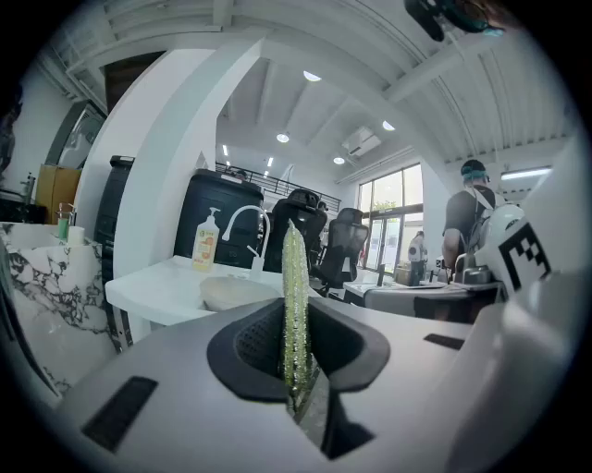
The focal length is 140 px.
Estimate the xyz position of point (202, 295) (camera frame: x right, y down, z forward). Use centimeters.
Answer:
(-29.6, 20.1, 38.1)

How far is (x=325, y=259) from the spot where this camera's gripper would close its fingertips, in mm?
1385

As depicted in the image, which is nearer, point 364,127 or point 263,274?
point 263,274

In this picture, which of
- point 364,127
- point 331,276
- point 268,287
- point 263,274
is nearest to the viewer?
point 268,287

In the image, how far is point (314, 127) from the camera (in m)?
4.61

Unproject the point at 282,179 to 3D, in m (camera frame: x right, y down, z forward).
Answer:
(-0.512, -2.393, 5.974)

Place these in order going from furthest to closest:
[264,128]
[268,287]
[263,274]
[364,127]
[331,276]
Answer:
1. [264,128]
2. [364,127]
3. [331,276]
4. [263,274]
5. [268,287]

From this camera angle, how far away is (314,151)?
6003 millimetres

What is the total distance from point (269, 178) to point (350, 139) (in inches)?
147.53

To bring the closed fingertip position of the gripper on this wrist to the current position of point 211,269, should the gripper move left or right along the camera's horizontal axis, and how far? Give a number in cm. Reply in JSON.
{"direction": "left", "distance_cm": 41.0}

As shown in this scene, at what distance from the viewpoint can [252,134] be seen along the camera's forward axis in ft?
15.90

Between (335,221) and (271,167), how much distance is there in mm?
5256

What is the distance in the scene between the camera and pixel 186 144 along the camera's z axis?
48.9 cm

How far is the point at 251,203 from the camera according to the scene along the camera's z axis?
91.6cm

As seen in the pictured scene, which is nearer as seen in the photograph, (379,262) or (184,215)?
(184,215)

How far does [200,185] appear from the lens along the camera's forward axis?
74.2cm

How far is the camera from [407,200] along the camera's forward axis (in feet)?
14.23

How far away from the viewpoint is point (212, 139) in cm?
224.6

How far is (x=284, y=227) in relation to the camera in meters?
1.12

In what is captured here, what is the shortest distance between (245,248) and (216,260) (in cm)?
20.2

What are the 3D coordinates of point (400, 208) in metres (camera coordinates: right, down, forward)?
(4.125, -0.962, 4.575)

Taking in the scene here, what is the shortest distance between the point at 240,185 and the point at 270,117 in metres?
5.48

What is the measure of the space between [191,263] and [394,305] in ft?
2.36

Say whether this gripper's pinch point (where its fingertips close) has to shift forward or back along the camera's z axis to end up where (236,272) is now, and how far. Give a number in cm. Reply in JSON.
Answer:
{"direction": "forward", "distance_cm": 56.7}

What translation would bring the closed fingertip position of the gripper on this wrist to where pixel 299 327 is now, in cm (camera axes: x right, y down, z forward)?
(-0.4, 1.2, -2.4)

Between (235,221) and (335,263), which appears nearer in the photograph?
(235,221)

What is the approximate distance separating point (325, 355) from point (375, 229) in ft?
21.69
